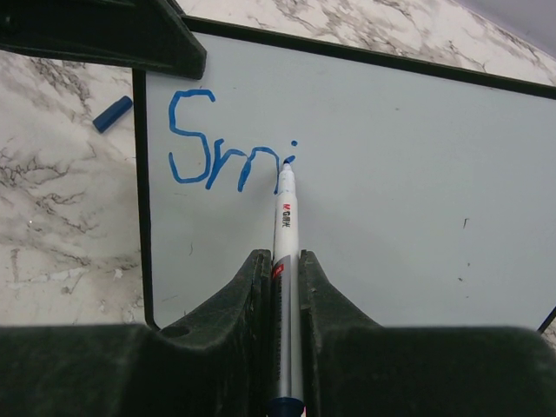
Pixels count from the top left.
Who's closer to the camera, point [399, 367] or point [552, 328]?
point [399, 367]
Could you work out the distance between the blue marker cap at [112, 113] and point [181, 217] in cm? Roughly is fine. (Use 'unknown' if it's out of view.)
19
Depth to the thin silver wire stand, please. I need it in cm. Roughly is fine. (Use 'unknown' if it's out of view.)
unknown
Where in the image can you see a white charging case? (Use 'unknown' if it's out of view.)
unknown
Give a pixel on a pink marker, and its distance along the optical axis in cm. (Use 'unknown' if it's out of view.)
unknown
